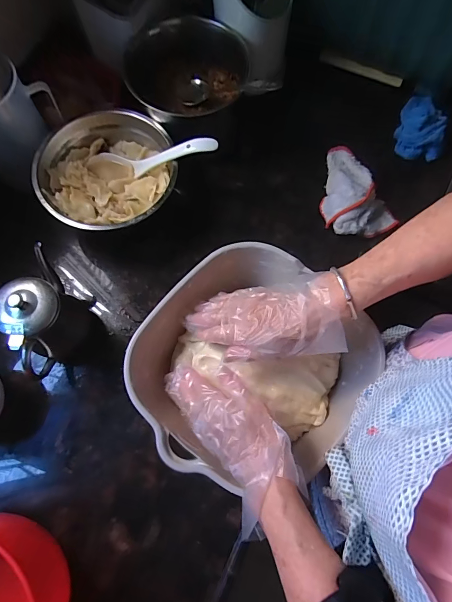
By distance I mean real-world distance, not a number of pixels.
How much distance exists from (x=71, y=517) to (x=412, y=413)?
0.424 meters

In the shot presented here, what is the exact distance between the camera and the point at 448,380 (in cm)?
20.8

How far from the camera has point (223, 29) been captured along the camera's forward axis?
551 millimetres

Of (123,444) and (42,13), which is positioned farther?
(42,13)

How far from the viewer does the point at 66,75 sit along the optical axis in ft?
2.018

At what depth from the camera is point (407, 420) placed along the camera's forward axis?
8.81 inches

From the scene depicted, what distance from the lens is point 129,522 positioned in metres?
0.398

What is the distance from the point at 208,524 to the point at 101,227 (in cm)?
40.7

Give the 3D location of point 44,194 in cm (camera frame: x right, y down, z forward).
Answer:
(-24.3, -13.8, 49.9)

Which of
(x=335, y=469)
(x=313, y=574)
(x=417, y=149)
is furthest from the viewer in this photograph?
(x=417, y=149)

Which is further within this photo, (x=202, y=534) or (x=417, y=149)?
(x=417, y=149)

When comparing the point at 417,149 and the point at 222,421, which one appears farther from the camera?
the point at 417,149

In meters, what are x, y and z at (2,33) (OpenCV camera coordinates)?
(-0.320, -0.377, 0.571)

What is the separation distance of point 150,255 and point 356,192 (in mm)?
311

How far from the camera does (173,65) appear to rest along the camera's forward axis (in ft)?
1.873

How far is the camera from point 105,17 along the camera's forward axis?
21.27 inches

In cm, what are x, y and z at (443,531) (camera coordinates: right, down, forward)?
(11.3, 12.0, 15.5)

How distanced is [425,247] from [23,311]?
0.409m

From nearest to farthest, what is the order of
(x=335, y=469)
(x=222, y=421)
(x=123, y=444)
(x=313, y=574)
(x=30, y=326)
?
(x=313, y=574) < (x=335, y=469) < (x=222, y=421) < (x=30, y=326) < (x=123, y=444)

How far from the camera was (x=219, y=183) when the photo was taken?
558mm

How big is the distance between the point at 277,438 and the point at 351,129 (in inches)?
22.97

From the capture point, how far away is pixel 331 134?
648 mm

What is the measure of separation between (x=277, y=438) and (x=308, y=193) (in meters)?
0.414
